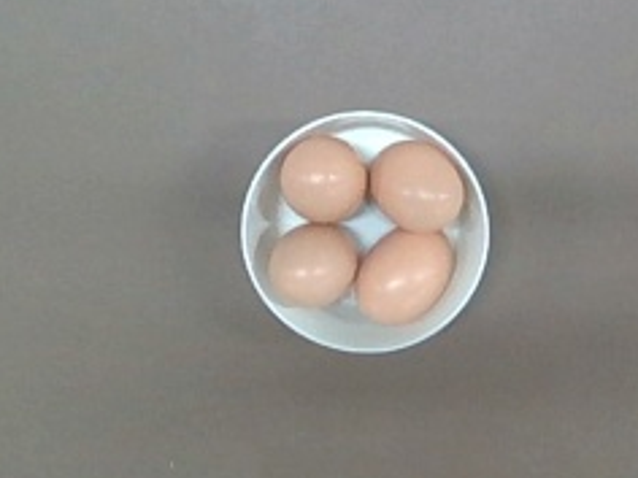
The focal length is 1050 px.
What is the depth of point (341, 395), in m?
0.566
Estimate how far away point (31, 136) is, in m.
0.538
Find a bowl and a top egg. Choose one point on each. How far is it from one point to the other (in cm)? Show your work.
Bowl: pixel (336, 328), depth ≈ 51.9 cm
Top egg: pixel (320, 168), depth ≈ 49.5 cm
Offset across the image ≈ 7.9 cm
Depth offset = 51.9 − 49.5 = 2.4 cm
Distance = √(offset across the image² + depth offset²) = √(7.9² + 2.4²) = 8.3 cm
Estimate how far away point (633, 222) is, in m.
0.552
